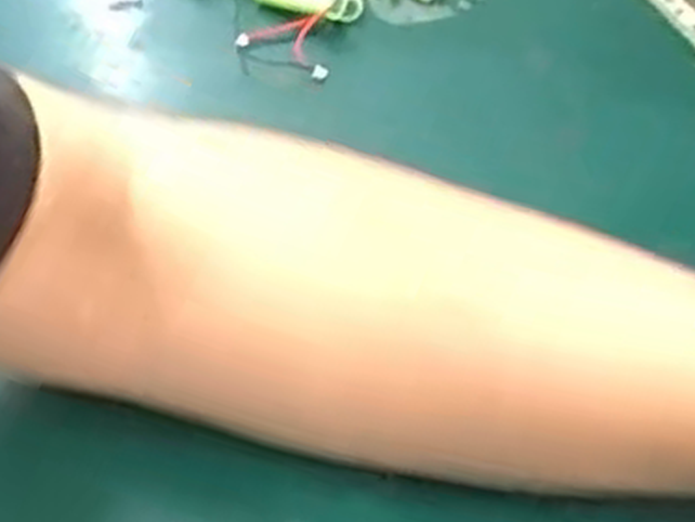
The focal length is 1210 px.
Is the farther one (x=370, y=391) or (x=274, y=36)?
(x=274, y=36)

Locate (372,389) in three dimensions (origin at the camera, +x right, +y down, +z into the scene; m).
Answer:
(0.007, 0.035, 0.335)

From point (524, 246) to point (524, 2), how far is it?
0.272 meters

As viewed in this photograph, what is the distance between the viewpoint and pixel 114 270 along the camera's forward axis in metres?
0.325

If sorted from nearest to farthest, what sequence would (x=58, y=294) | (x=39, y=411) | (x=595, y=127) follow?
(x=58, y=294) → (x=39, y=411) → (x=595, y=127)

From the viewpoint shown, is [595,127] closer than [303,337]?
No

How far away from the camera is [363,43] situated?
0.547 metres

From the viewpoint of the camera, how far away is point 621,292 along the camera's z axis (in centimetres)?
31.9

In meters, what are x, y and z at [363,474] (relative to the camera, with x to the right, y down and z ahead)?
(0.005, 0.060, 0.348)

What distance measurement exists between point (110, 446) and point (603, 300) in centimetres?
15.2

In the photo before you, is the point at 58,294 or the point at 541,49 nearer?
the point at 58,294

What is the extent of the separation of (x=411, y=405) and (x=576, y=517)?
0.055 m

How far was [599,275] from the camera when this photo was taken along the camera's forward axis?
0.322 metres

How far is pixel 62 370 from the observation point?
0.346 meters

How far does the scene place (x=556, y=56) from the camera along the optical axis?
535 mm

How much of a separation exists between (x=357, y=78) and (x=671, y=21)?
150 mm

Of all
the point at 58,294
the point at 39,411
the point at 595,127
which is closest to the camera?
the point at 58,294

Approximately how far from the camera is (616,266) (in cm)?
32.4

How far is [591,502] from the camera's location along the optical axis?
0.334 metres

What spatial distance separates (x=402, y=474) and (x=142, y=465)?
7.7cm

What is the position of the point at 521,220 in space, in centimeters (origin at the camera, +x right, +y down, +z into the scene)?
(4.8, -1.1, 33.2)

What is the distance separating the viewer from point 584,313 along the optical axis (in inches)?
12.55

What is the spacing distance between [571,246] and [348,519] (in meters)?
0.097
